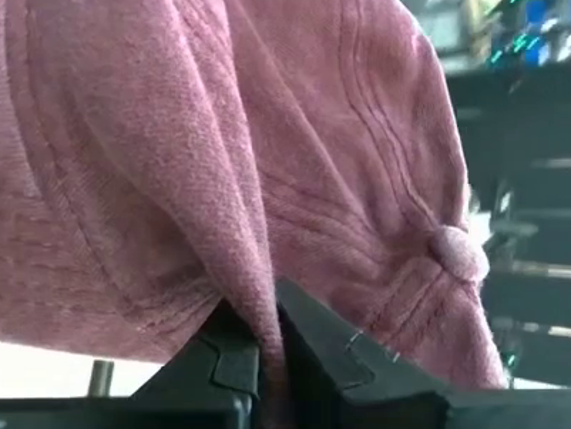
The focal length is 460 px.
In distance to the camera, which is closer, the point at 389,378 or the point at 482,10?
the point at 389,378

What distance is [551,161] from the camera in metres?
3.004

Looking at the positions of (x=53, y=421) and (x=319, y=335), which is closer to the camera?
(x=53, y=421)

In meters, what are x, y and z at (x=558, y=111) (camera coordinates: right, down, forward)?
(1.675, -0.632, 3.076)

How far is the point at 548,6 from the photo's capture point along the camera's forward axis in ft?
10.264

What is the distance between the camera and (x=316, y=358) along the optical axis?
0.069 m

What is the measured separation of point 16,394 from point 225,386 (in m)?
0.481

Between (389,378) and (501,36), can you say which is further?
(501,36)

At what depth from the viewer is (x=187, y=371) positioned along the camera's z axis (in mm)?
61

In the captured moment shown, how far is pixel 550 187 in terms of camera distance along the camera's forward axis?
296.7cm

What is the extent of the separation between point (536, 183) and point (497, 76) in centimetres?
84.4

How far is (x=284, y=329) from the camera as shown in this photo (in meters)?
0.086

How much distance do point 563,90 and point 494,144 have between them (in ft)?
1.593

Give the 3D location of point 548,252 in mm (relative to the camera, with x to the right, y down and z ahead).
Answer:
(1520, 226, 2880)

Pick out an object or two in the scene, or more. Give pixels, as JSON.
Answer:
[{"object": "maroon hat", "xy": [128, 153]}]

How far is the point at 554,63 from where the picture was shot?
317.4 cm

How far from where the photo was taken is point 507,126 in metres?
3.221

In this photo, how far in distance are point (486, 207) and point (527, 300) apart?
24.17 inches
